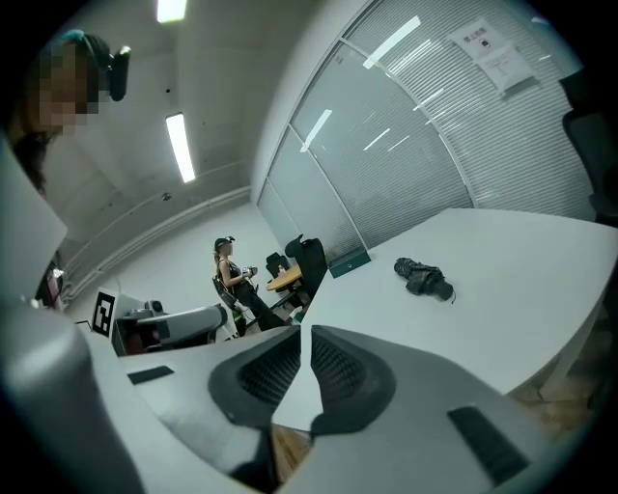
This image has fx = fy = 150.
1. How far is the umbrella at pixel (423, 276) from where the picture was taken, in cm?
30 cm
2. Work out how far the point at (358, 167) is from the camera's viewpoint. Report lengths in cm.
110 cm
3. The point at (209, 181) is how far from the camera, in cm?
233 cm
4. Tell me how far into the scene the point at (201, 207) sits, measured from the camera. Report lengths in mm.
2249 mm
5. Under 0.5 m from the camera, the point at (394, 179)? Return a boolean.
False
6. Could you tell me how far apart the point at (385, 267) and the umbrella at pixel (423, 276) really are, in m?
0.29 m
